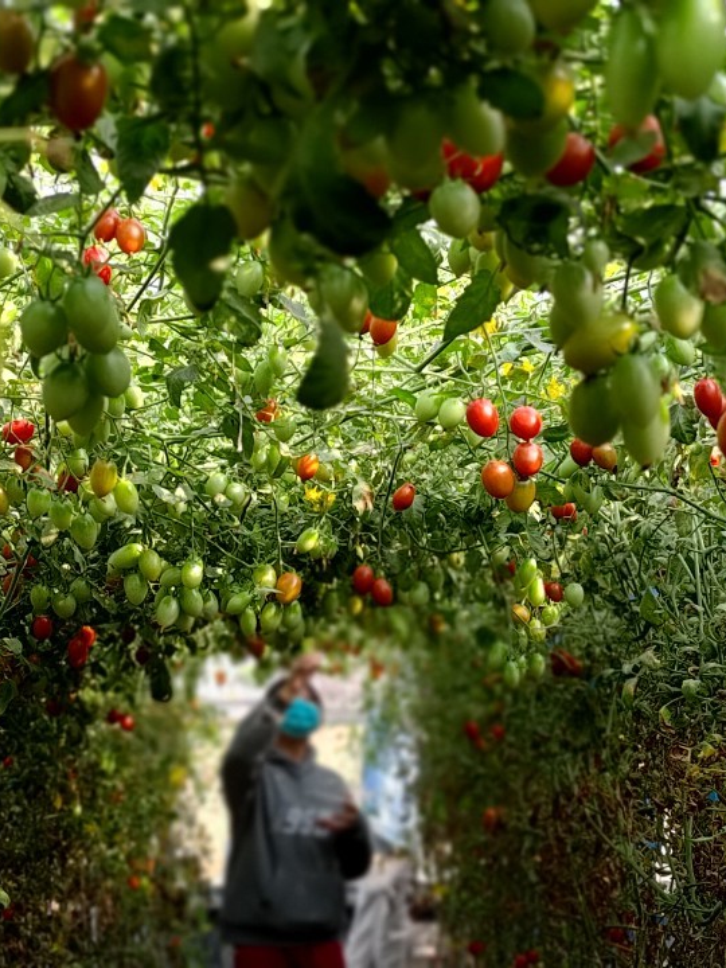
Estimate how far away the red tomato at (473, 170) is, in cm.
80.6
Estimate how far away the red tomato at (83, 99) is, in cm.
66.4
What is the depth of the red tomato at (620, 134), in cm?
76.6
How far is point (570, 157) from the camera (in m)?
0.753
